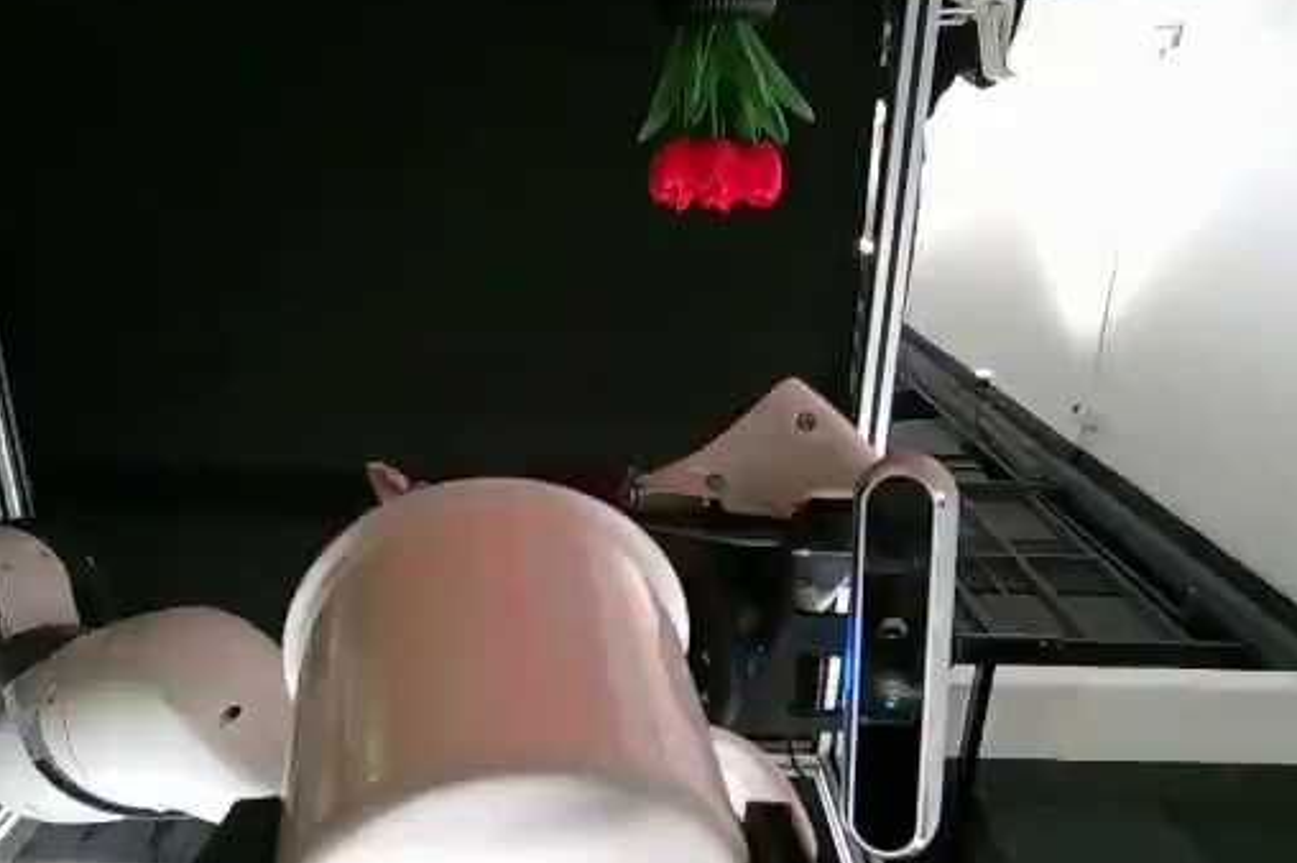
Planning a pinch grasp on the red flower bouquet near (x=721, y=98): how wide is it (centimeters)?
10.9

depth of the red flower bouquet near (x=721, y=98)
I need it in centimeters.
76.7

